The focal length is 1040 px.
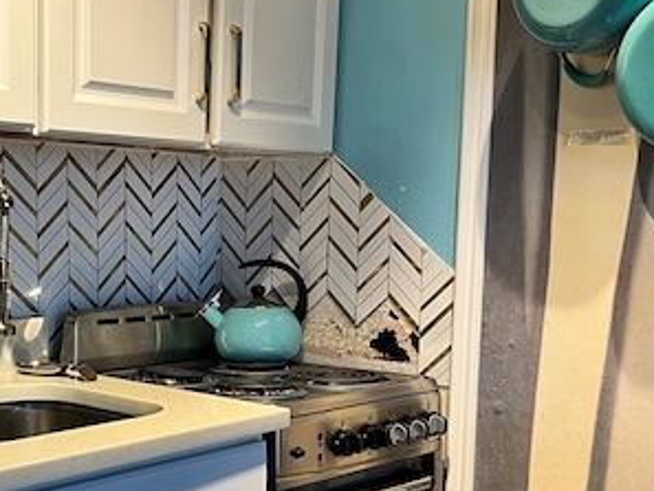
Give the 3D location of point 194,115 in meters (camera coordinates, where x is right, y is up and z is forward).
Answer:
(-0.26, 0.25, 2.04)

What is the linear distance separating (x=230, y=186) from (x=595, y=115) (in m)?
0.93

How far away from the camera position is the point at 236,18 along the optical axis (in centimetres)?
211

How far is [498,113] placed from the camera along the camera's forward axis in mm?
2184

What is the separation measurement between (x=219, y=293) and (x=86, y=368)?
1.66ft

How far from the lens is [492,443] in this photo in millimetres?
2193

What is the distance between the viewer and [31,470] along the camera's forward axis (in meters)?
1.35

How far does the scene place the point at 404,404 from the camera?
83.4 inches

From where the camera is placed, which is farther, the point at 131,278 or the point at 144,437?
the point at 131,278

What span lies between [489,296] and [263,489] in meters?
0.68

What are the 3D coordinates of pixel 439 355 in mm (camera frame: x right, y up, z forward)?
(239, -238, 2266)

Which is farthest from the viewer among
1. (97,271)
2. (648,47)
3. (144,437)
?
(97,271)

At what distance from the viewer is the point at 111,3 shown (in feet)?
6.09

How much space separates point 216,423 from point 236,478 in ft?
0.42

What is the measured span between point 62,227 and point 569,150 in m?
1.05

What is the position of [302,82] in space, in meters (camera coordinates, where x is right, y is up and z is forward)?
(-0.06, 0.35, 2.30)

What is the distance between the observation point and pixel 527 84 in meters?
2.15

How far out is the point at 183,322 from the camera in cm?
238

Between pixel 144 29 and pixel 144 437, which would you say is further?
pixel 144 29

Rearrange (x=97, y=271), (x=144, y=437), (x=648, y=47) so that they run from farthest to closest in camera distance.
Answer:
(x=97, y=271) → (x=648, y=47) → (x=144, y=437)

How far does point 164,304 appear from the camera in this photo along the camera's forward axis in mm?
2384

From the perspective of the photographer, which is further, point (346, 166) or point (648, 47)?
point (346, 166)

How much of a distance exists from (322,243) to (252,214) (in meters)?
0.23
